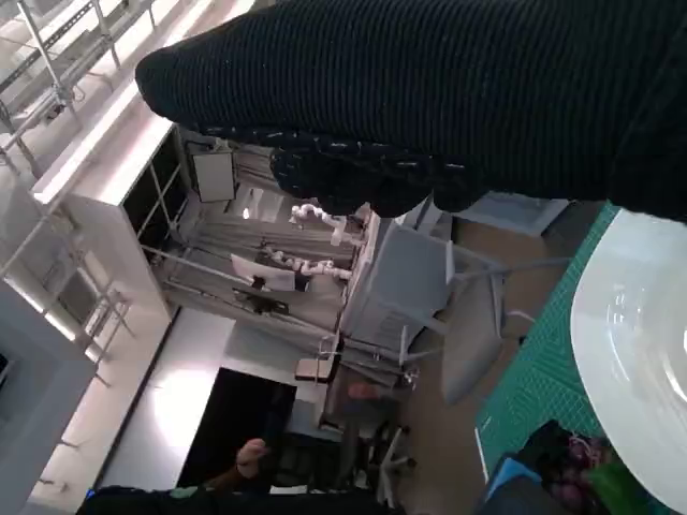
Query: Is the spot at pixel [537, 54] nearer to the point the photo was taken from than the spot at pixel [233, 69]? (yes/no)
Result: Yes
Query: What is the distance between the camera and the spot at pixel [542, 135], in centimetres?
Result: Maybe 6.8 centimeters.
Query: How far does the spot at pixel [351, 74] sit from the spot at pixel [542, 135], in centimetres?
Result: It comes to 3.4 centimeters.
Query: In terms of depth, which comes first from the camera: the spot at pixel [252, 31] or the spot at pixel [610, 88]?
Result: The spot at pixel [610, 88].
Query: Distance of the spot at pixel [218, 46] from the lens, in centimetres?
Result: The spot at pixel [218, 46] sits about 8.9 centimeters away.
